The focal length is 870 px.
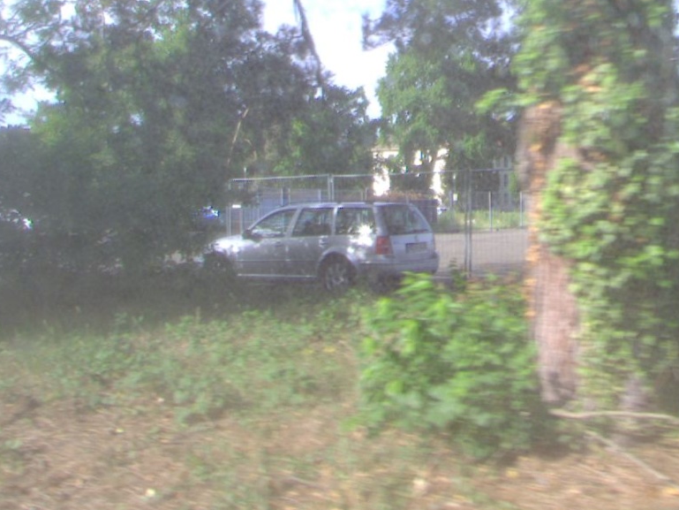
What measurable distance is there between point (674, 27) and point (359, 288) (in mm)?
7274

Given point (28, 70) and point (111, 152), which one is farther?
point (28, 70)

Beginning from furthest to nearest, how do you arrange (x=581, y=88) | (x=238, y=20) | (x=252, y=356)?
(x=238, y=20)
(x=252, y=356)
(x=581, y=88)

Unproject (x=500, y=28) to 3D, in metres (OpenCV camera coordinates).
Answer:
(2.68, -3.63, 14.10)

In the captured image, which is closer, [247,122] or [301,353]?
[301,353]

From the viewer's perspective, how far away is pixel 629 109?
3.58 metres

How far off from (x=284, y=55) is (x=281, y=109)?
85 cm

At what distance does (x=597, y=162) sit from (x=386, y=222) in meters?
9.41

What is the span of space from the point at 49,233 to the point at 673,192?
30.2ft

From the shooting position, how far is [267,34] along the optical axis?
35.1ft

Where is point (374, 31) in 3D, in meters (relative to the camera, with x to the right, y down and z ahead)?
(0.54, -3.16, 12.69)

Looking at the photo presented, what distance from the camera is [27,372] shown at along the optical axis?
6.06 m

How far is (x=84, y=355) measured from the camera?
6958 mm

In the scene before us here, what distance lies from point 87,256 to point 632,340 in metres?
8.71

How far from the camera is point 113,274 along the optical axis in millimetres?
12110

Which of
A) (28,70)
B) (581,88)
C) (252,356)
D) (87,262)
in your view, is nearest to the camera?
(581,88)

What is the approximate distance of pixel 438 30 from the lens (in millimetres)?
11911

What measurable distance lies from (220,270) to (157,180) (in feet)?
7.77

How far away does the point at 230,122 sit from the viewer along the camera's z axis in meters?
12.2

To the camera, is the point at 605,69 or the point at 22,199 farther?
the point at 22,199

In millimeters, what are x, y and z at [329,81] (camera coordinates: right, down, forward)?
(-110, -2263, 11847)

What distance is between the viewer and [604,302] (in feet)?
12.4

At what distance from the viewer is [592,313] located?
3770 mm
